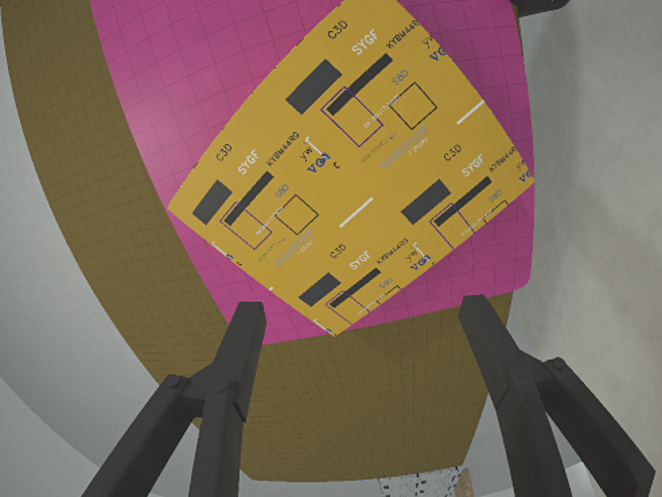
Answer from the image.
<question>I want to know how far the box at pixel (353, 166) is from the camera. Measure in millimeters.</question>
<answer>212</answer>
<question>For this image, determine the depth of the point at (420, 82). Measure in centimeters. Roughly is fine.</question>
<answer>18</answer>
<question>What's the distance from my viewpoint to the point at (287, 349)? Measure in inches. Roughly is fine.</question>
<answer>16</answer>
